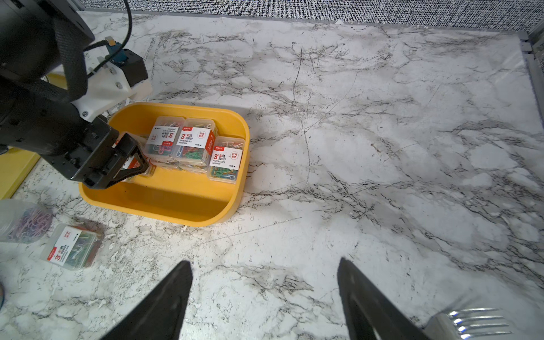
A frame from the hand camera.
Query: In the image seen by the wrist camera, must the arm shift upward or downward to aim at the fork located at (454, 325)?
Result: down
Query: Forward gap along the gripper's pointing direction between gripper tips and the yellow box located at (176, 196)? Use millimeters.
Result: 199 mm
Query: What's the remaining forward stroke to the fork located at (454, 325)? Use millimeters.
Result: 59 mm
Query: distance left right from fingers to the yellow box located at (176, 196)? Use millimeters.
Result: left: 150 mm
Query: Side offset from my fingertips to the fork located at (454, 325)? Use millimeters.
Result: right: 217 mm
